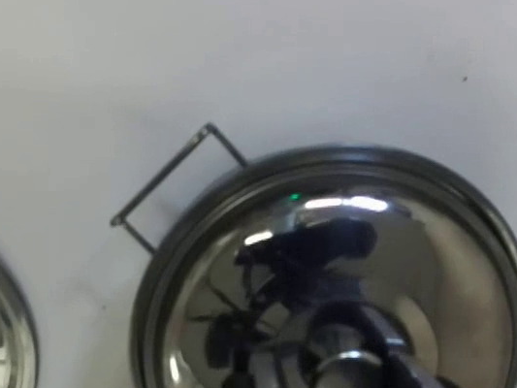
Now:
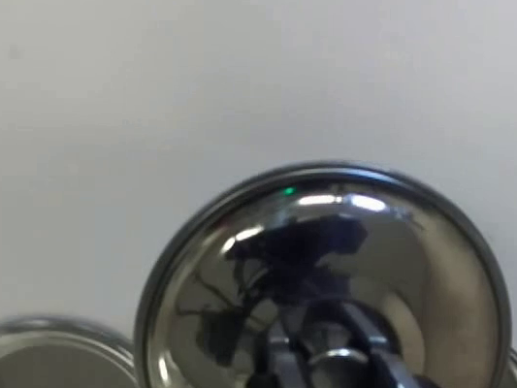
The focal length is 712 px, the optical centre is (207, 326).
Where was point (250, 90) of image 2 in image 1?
out of view
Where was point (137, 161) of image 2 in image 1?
out of view
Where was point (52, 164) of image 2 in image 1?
out of view
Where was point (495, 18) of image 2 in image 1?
out of view
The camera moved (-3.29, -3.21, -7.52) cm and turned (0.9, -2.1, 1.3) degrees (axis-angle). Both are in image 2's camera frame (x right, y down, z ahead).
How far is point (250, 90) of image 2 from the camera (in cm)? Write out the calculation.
Match in image 1: out of view, so can't triangulate
Estimated depth ~ 24.8 cm
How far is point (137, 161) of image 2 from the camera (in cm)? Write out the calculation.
Match in image 1: out of view, so can't triangulate
Estimated depth ~ 25.6 cm
